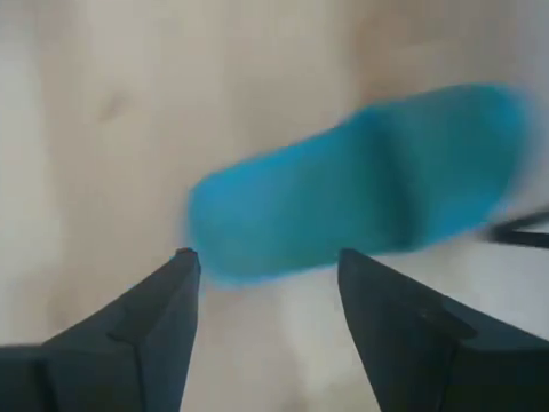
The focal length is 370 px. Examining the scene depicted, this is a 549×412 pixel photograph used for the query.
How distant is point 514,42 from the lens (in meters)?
0.310

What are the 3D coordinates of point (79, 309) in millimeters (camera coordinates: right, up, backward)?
(-134, -71, -243)

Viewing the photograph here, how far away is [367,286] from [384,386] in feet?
0.069

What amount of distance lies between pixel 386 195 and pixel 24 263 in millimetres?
256

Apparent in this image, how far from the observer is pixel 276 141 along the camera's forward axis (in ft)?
0.899

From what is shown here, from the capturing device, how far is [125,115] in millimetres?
260

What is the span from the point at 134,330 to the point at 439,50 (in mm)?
318

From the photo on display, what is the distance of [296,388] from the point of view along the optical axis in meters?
0.257

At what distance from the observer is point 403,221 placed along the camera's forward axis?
26.6cm

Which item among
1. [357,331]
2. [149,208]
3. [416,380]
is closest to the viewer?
[416,380]

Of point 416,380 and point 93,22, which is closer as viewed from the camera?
point 416,380

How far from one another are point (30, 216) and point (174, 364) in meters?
0.229

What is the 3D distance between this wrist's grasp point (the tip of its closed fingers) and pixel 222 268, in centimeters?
15.3

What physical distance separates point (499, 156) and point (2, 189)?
0.360 m

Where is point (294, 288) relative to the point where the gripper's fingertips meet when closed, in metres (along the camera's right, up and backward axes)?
(0.013, -0.040, -0.155)

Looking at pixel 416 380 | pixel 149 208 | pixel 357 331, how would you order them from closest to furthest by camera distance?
pixel 416 380 < pixel 357 331 < pixel 149 208

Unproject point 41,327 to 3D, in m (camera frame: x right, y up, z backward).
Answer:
(-0.159, -0.083, -0.238)

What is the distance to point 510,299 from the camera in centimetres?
28.7

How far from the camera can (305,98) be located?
11.03 inches

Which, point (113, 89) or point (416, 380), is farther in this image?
point (113, 89)

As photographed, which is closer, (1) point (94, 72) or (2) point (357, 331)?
(2) point (357, 331)

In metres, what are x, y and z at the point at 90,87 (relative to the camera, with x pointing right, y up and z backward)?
(-0.134, 0.086, -0.258)

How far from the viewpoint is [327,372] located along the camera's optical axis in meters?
0.261

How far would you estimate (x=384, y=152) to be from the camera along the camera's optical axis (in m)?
0.268

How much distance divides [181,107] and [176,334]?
0.222 metres

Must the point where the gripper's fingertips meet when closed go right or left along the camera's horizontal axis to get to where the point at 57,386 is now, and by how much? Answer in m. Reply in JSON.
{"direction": "left", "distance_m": 0.022}

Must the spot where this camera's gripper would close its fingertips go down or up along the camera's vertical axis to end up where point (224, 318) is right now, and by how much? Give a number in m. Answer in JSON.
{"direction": "down", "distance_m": 0.060}
